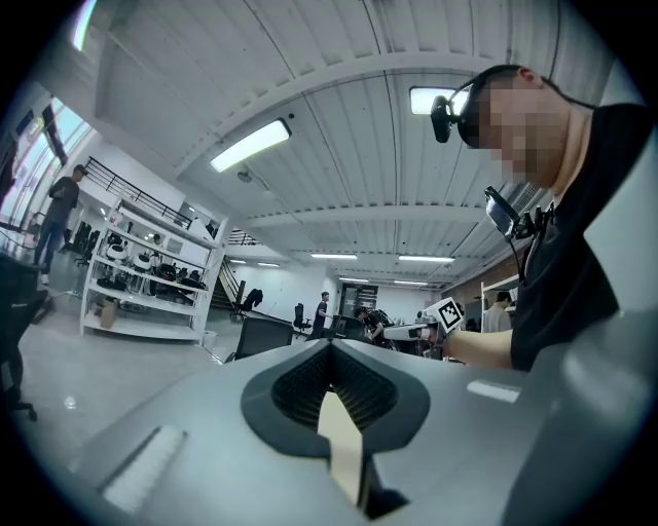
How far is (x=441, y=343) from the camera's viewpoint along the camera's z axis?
28.2 cm

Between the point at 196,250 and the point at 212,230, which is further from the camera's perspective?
the point at 212,230

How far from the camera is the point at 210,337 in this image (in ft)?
7.534

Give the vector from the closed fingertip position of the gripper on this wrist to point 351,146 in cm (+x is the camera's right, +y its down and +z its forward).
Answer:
(25.7, -135.6, 138.4)

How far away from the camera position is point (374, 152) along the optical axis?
1506 millimetres

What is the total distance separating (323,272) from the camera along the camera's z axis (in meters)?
5.006

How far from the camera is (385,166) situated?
1.661m

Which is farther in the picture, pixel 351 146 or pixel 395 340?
pixel 351 146

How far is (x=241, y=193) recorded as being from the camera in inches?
103.33

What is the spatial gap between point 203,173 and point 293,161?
70.65 inches

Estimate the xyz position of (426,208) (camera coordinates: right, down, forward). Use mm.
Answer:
(1520, -830, 2080)

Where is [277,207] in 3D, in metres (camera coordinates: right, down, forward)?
(-1.018, -1.107, 2.939)

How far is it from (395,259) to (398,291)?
1.472 meters

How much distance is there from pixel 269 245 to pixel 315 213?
2.184 meters

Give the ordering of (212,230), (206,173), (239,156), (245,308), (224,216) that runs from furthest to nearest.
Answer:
1. (212,230)
2. (245,308)
3. (224,216)
4. (206,173)
5. (239,156)

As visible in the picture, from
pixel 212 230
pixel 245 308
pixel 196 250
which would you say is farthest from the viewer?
pixel 212 230

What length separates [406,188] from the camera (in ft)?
6.255

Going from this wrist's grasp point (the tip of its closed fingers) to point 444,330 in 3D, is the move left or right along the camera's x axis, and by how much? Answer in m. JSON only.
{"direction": "right", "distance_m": 0.259}

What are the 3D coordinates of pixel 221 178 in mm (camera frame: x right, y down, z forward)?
(-1873, -1480, 2222)

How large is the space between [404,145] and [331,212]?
1.601 m

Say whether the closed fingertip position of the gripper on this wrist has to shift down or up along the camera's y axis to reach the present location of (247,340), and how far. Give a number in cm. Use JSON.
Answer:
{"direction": "down", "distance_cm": 65.5}

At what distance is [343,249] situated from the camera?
4.496 m

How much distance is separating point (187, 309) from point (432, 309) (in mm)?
3476

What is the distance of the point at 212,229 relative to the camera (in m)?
5.931

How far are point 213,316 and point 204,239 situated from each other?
9.981 feet

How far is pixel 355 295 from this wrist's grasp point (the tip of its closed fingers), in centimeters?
528.4

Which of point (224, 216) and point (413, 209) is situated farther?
point (224, 216)
